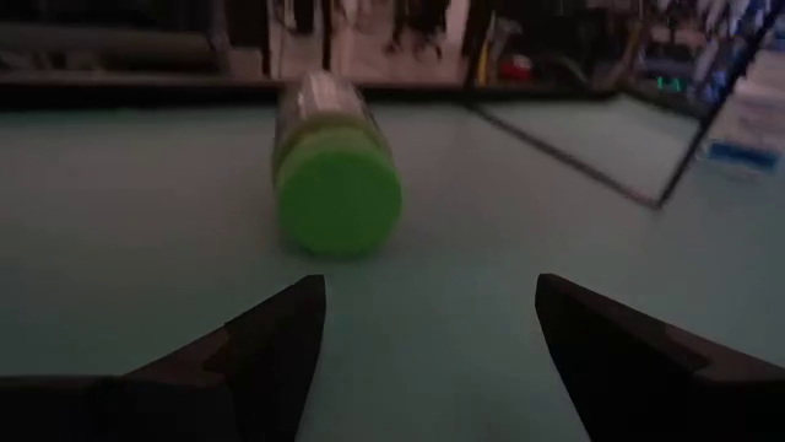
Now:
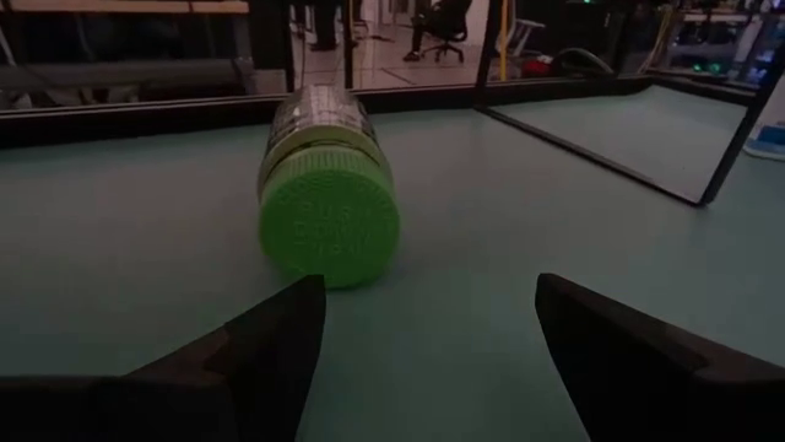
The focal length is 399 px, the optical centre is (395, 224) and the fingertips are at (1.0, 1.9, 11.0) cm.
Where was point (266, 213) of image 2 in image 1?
[284, 194]
